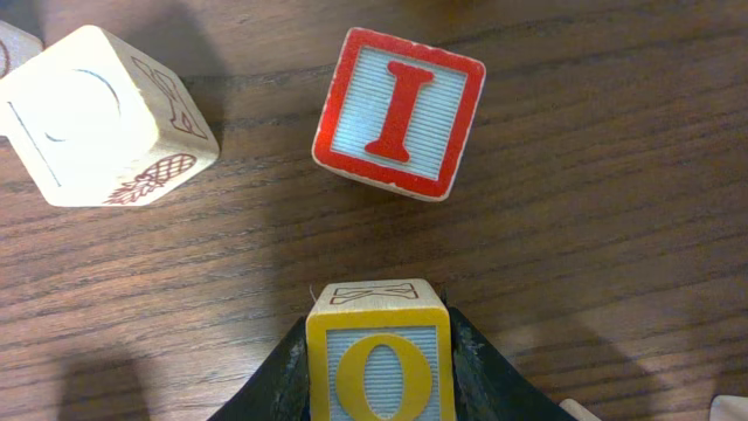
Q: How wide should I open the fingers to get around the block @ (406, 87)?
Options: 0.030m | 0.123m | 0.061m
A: 0.030m
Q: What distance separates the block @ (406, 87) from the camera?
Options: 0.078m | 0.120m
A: 0.078m
